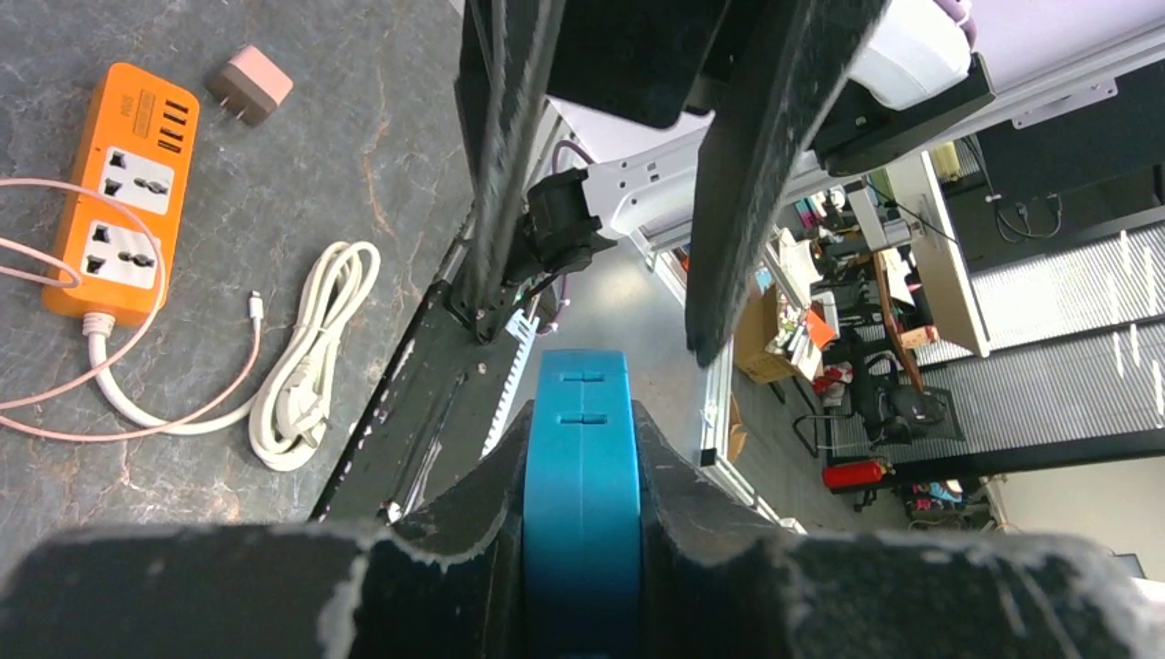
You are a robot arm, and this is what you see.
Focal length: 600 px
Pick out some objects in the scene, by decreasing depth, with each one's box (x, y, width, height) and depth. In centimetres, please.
red fire extinguisher: [823, 459, 66, 31]; 379.5 cm
black office chair: [793, 330, 173, 119]; 358.5 cm
cardboard box: [900, 325, 40, 25]; 341.6 cm
pink charger: [206, 45, 88, 81]; 43.5 cm
orange power strip: [44, 63, 155, 262]; 35.8 cm

